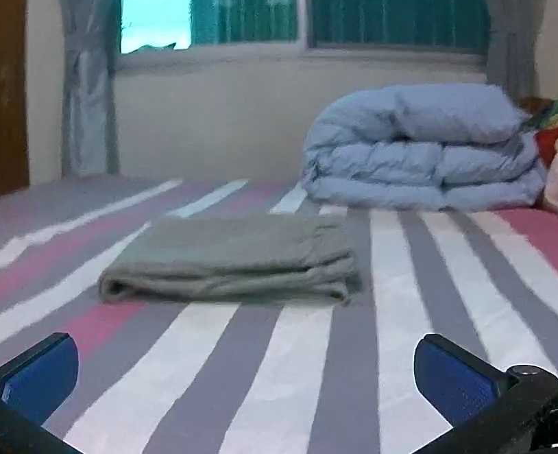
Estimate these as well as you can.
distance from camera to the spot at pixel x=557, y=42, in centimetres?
~181.3 centimetres
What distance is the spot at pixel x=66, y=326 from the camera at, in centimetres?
~47.8 centimetres
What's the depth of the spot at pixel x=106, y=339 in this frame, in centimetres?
~45.3 centimetres
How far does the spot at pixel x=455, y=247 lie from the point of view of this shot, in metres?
~0.744 metres
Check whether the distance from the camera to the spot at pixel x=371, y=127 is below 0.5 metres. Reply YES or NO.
NO
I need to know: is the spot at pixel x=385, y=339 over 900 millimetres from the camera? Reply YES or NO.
NO
